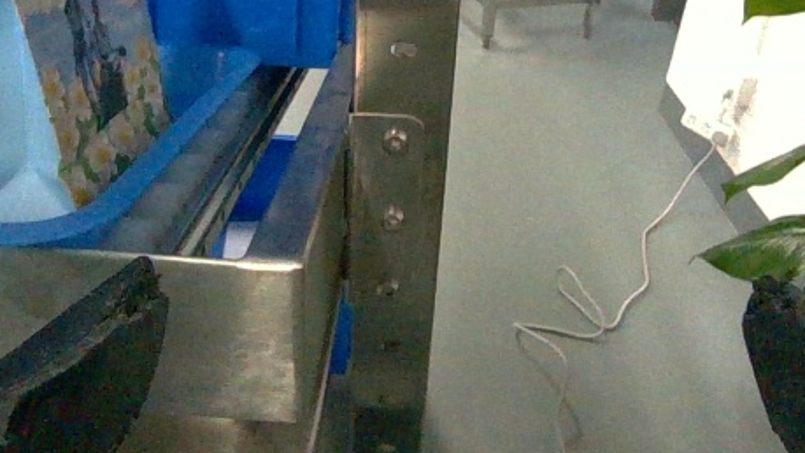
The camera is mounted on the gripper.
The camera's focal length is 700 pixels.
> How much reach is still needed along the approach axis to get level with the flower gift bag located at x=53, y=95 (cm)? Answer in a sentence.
Counting only the direction the gripper points, the flower gift bag located at x=53, y=95 is ahead of the jaw tips by 15.5 centimeters.
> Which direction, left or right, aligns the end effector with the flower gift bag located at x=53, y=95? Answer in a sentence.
Relative to my fingers, the flower gift bag located at x=53, y=95 is on my left.
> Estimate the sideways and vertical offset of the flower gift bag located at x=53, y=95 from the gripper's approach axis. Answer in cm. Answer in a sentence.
The sideways and vertical offset from the gripper's axis to the flower gift bag located at x=53, y=95 is 13.9 centimeters left and 5.3 centimeters down.
